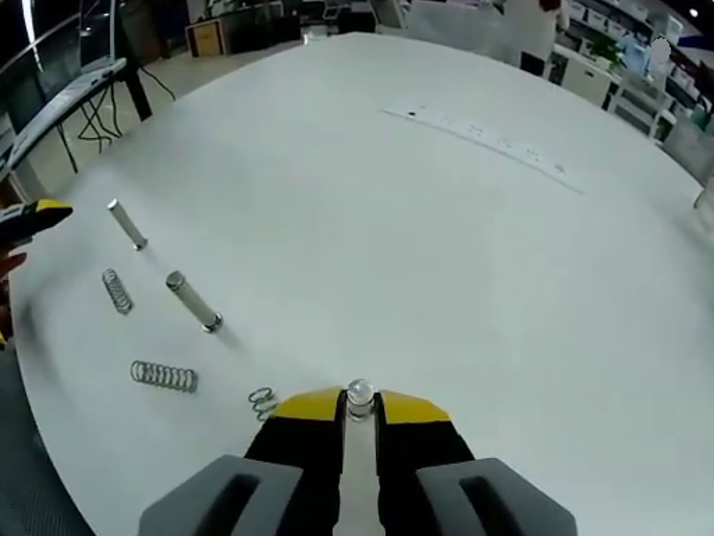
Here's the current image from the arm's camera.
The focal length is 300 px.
Along the viewing direction, how far away is the smooth steel pin seen at [358, 397]?
A. 121 millimetres
B. 180 millimetres
C. 269 millimetres
D. 402 millimetres
Answer: A. 121 millimetres
Tell me how far into the scene the point at [219, 429] sits, measured from the camera.
A. 148 millimetres
B. 543 millimetres
C. 283 millimetres
Answer: A. 148 millimetres
Depth to the point at [550, 216], please.
A. 255 millimetres
B. 151 millimetres
Answer: A. 255 millimetres
how much deeper in the frame is the point at [180, 66] than the point at [386, 256]
A. 3325 millimetres
B. 1685 millimetres
C. 12955 millimetres
D. 6564 millimetres
Answer: A. 3325 millimetres
dist the point at [550, 216] to the smooth steel pin seen at [358, 397]?
A. 176 millimetres
B. 265 millimetres
Answer: B. 265 millimetres
